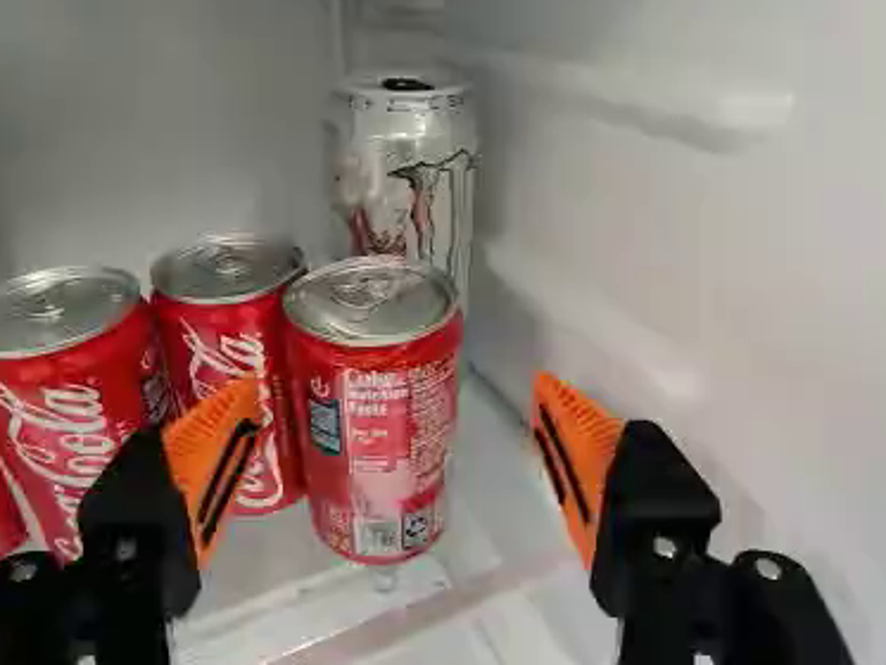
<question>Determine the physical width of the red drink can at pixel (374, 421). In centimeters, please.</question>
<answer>5.4 centimeters</answer>
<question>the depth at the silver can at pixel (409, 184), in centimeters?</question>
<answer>I'd say 21.7 centimeters.</answer>
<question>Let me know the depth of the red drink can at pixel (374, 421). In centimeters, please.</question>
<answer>The camera is 17.6 centimeters from the red drink can at pixel (374, 421).</answer>
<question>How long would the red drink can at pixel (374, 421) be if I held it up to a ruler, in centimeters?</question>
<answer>It measures roughly 11.0 centimeters.</answer>
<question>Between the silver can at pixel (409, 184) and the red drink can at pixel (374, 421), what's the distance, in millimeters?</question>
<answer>Close to 92 millimeters.</answer>
